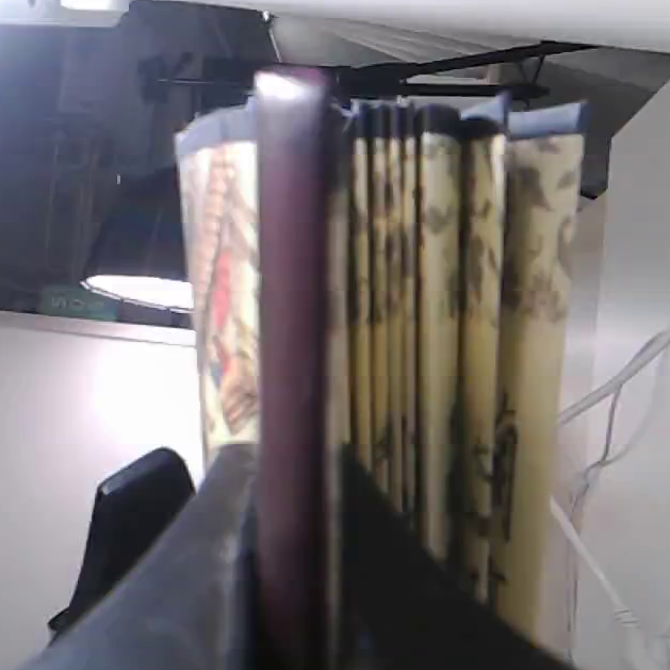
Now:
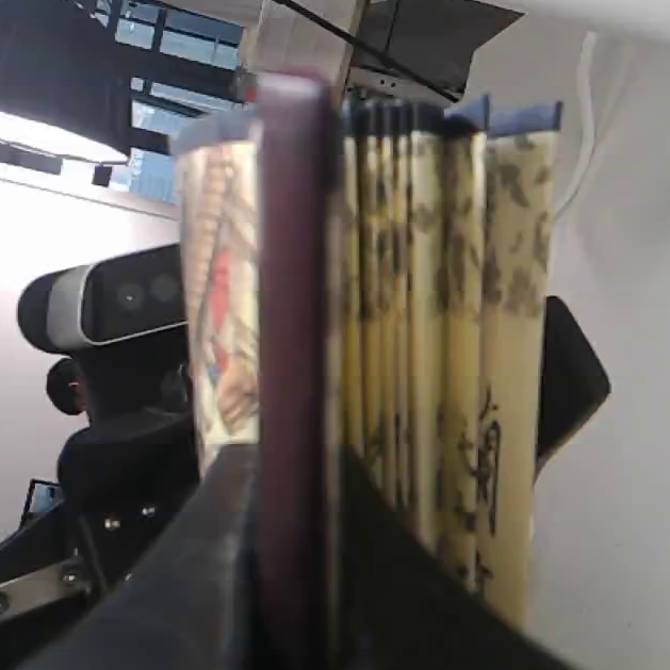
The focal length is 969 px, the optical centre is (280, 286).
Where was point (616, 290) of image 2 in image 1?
out of view
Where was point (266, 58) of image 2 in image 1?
hidden
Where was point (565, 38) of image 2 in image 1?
out of view
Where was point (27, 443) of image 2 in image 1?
hidden
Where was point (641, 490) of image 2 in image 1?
out of view
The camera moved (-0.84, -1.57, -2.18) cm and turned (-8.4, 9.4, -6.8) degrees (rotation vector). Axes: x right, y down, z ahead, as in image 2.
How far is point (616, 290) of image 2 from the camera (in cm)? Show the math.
Same point in image 1: out of view, so can't triangulate
Depth ≈ 53.9 cm
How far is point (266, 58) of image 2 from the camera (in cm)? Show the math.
Same point in image 1: hidden, so can't triangulate
Depth ≈ 282.0 cm
